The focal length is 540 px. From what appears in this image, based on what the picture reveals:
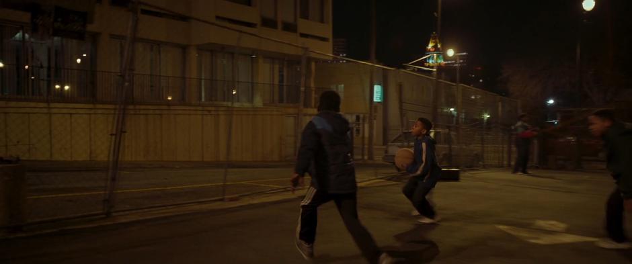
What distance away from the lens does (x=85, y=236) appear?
654 centimetres

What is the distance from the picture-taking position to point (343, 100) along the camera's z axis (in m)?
29.1

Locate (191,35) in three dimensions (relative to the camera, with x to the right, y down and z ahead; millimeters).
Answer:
(-5098, -3951, 22328)

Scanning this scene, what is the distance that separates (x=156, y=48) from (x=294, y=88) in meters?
5.62

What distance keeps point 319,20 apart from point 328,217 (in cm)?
2304

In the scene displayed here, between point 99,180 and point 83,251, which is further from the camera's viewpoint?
point 99,180

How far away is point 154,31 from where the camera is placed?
21016mm

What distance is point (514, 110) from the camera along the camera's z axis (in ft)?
72.1

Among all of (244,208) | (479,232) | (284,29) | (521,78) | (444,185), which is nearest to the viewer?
(479,232)

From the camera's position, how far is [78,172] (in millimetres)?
13492

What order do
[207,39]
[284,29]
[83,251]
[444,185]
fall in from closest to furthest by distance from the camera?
[83,251] → [444,185] → [207,39] → [284,29]

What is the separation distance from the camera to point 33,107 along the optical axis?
53.0ft

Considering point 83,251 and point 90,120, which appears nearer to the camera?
point 83,251

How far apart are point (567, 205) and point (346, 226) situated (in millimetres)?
5598

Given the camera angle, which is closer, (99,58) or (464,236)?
(464,236)

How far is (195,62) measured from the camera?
2248 centimetres

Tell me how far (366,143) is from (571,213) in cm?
1725

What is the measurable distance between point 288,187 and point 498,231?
15.9 feet

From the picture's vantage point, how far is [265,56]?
2527cm

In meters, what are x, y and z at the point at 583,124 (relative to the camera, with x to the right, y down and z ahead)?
(8.57, -0.24, 17.38)

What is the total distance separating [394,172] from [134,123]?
365 inches

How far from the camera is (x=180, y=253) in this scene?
5.82 metres

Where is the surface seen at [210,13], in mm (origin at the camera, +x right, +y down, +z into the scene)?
(-4521, -5113, 23344)
